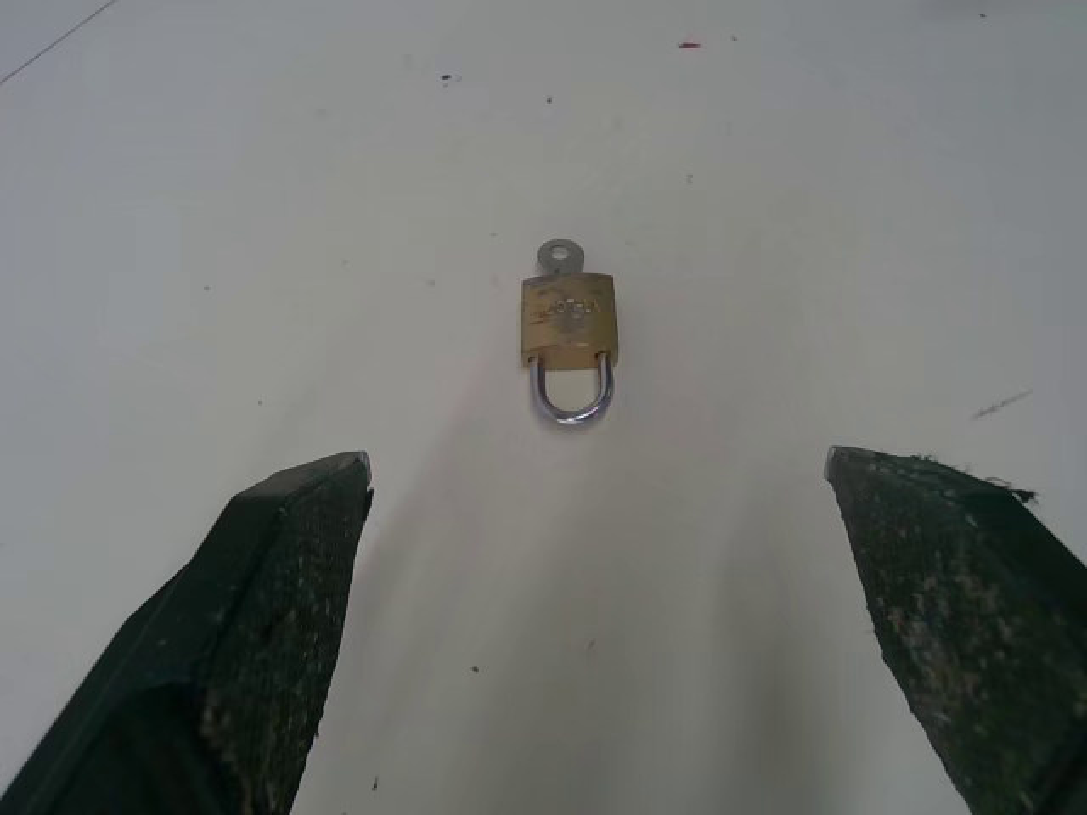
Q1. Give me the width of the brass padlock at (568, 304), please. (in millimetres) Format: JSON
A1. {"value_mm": 23}

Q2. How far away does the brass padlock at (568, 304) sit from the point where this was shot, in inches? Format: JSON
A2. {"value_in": 6.5}

